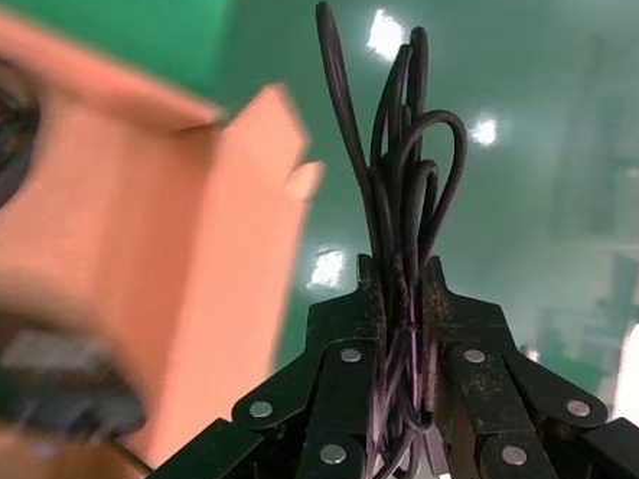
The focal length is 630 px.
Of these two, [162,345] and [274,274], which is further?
[274,274]

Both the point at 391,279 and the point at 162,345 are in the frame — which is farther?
the point at 162,345

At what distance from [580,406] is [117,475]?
0.347 meters

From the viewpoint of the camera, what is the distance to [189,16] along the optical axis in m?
0.407

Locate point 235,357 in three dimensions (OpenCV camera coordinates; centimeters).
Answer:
(-5.9, 8.5, 45.2)

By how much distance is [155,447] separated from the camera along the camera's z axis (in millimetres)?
390

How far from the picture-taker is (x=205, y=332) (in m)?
0.417

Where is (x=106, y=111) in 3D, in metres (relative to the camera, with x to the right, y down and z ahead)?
(-0.121, -0.072, 0.369)

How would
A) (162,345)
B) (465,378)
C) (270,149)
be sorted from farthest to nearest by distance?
(270,149)
(162,345)
(465,378)

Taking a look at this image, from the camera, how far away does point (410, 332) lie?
14.2 cm

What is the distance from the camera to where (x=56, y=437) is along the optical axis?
36.1 centimetres

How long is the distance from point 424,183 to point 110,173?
27.2 centimetres

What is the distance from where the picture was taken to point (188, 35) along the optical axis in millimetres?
406

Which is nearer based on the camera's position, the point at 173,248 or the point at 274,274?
the point at 173,248

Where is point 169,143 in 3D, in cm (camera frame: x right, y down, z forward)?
(-9.2, -5.9, 39.9)

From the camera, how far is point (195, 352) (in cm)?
40.8

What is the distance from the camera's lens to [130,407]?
390 mm

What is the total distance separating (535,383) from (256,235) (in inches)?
14.46

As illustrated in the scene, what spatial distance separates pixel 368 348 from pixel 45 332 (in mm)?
288

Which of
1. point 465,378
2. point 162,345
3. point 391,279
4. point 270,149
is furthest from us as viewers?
point 270,149

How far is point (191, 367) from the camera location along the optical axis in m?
0.406

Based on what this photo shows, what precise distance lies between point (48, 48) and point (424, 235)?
228 millimetres

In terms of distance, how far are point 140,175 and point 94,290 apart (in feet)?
0.243
